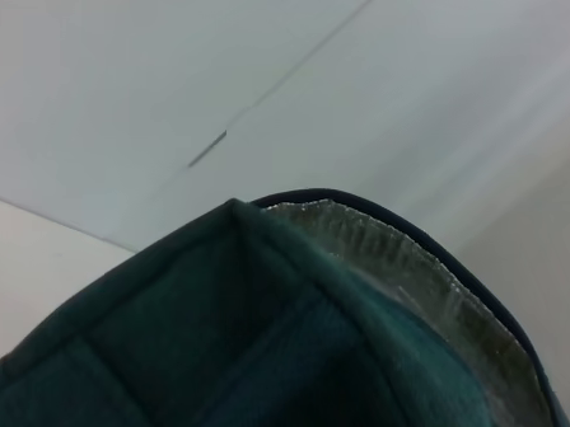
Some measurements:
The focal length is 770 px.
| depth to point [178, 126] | 607mm |
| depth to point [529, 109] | 1177mm |
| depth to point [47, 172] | 551mm |
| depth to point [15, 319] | 447mm |
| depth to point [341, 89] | 732mm |
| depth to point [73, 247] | 610mm |
